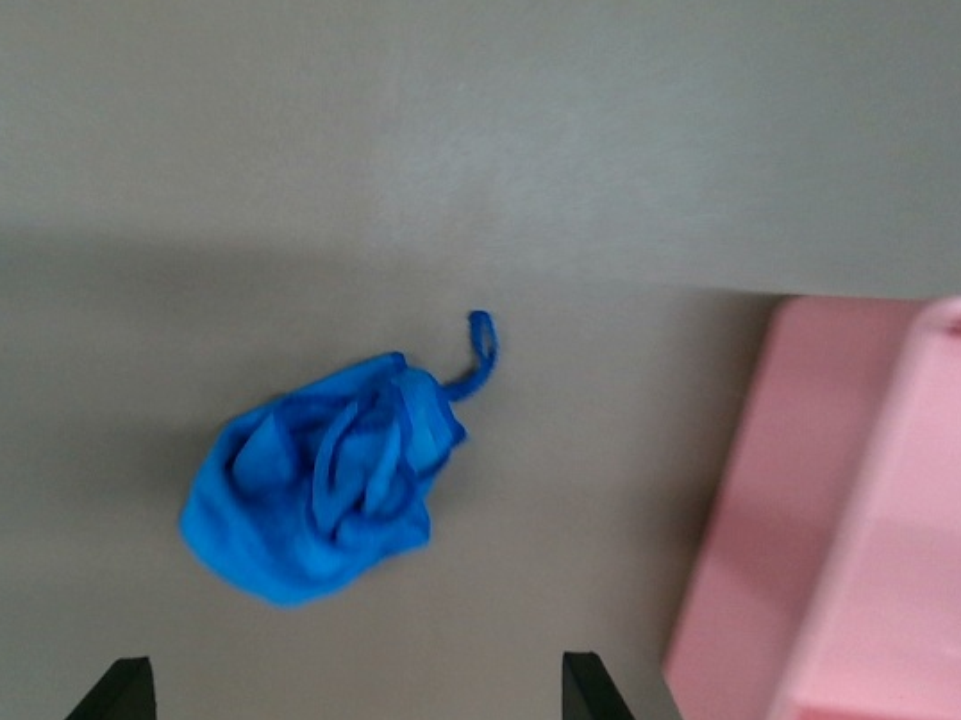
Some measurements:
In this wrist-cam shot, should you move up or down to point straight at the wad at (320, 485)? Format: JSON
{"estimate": "up"}
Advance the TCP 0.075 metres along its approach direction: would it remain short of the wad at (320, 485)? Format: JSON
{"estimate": true}
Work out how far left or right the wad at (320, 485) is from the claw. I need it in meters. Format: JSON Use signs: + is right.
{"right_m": -0.023}
